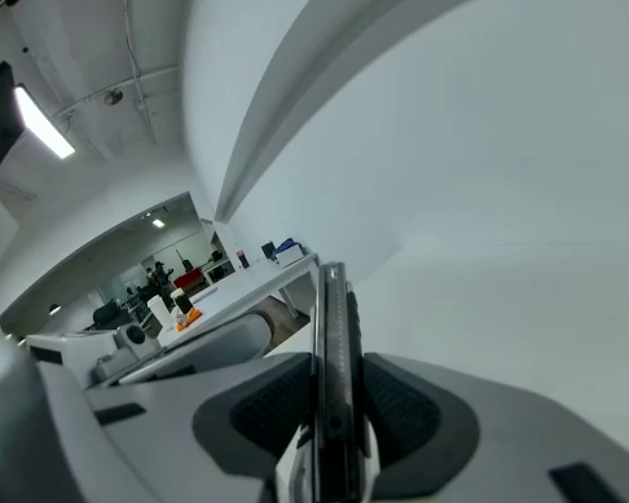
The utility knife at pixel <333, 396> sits 90 millimeters from the camera.
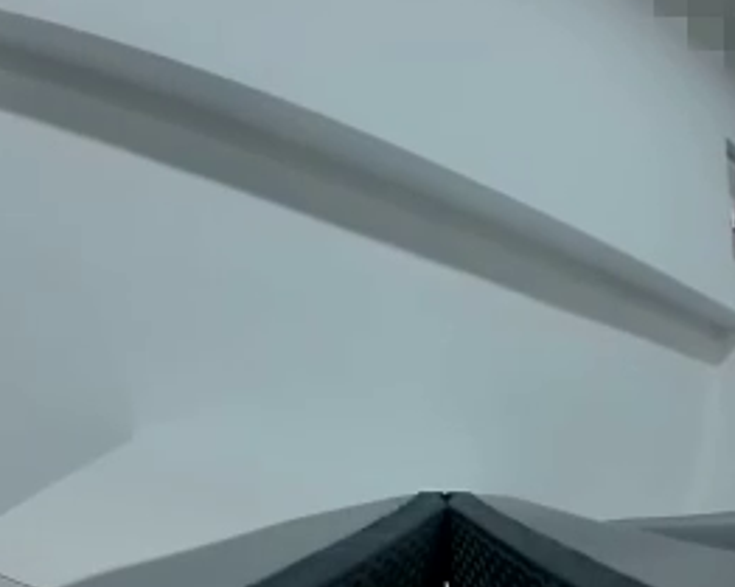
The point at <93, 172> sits 856 millimeters from the camera.
